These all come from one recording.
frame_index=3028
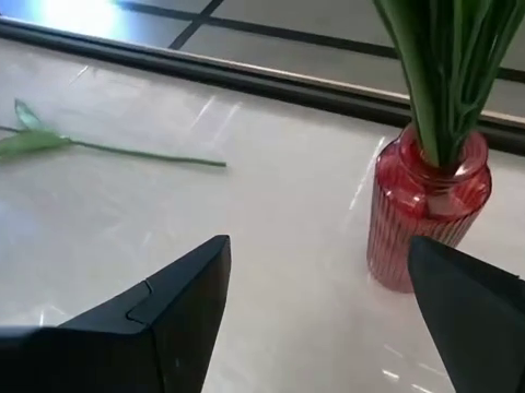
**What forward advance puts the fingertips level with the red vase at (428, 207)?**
Around 1.6 inches to go.

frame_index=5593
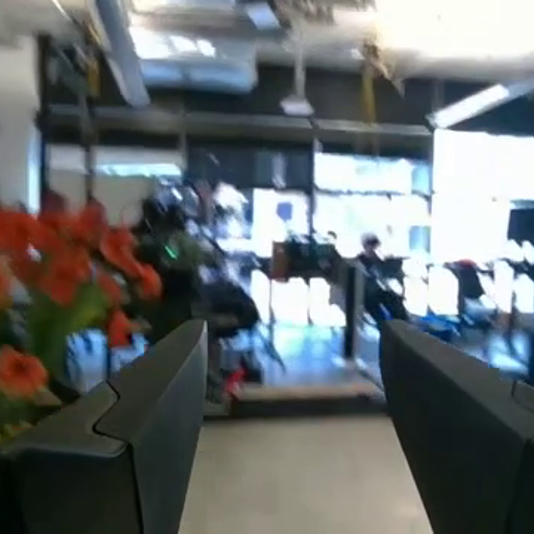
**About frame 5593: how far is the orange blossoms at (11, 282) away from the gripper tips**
14.8 inches.

